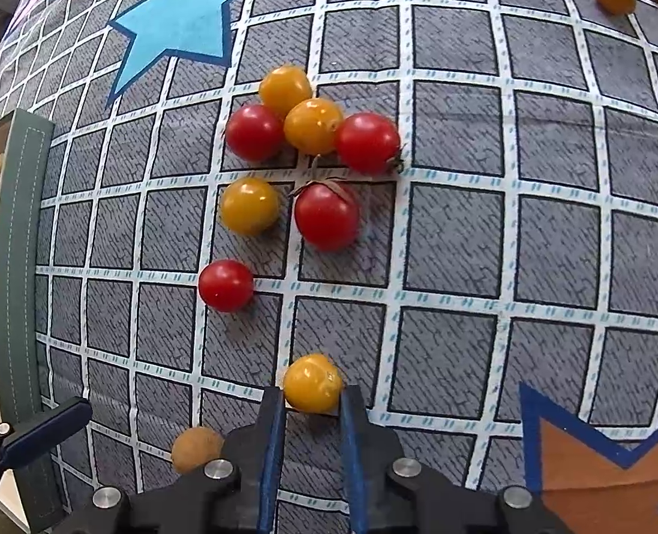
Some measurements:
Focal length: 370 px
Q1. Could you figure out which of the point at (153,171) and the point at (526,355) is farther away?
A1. Probably the point at (153,171).

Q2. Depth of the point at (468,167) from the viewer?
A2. The depth is 12.2 centimetres.

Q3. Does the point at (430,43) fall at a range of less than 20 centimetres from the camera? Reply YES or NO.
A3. YES

